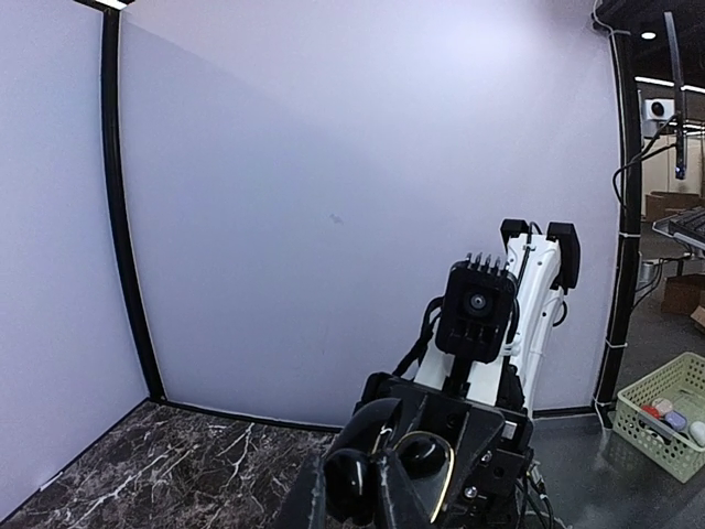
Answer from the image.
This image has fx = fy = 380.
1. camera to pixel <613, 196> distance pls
52.1cm
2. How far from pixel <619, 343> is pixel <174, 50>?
103.4cm
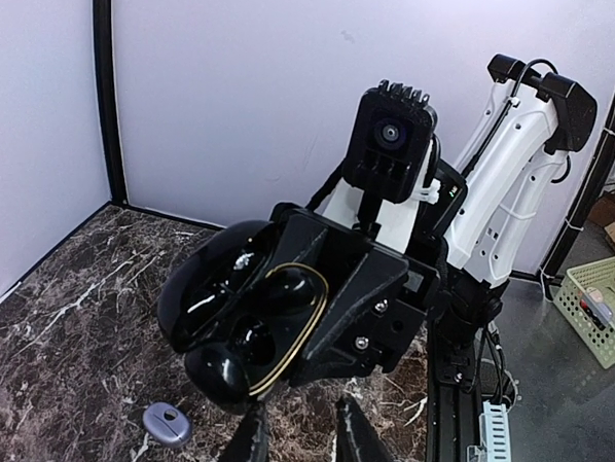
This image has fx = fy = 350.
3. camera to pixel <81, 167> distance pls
65.2cm
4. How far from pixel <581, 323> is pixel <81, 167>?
108.1cm
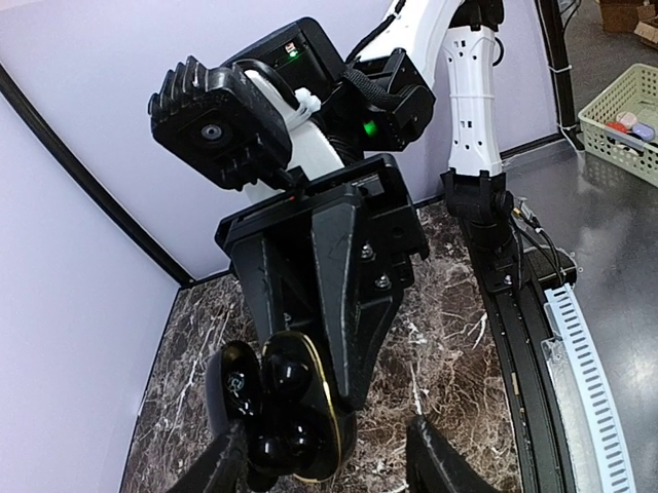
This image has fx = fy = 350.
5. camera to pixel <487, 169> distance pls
39.7cm
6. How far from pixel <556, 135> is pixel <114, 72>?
90.3cm
